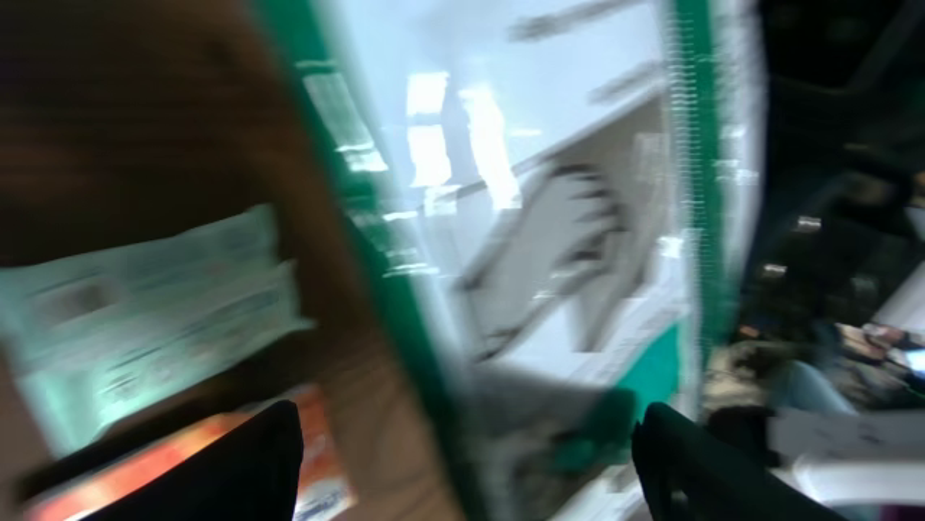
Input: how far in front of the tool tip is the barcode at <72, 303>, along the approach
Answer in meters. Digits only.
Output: 0.110
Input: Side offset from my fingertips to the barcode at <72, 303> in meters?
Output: 0.178 left
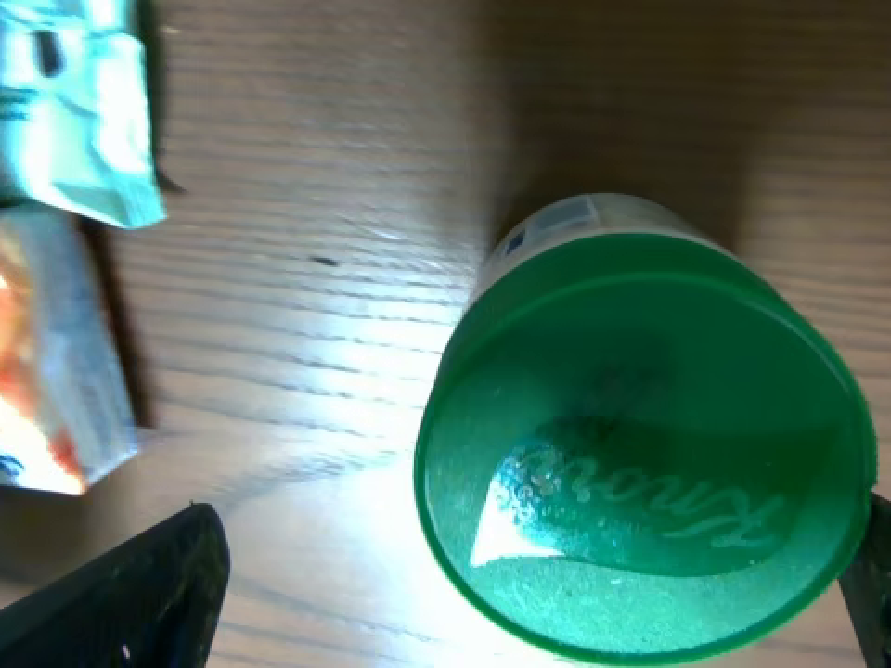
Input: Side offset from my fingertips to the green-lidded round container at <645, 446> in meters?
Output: 0.017 right
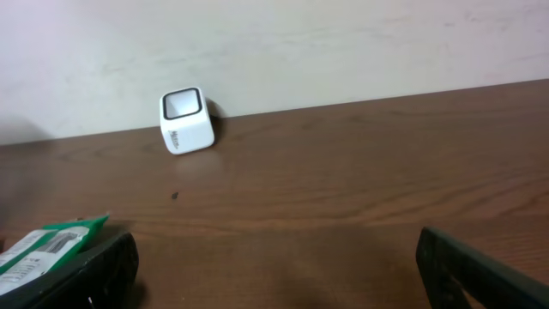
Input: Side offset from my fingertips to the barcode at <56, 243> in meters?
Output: 0.237 left
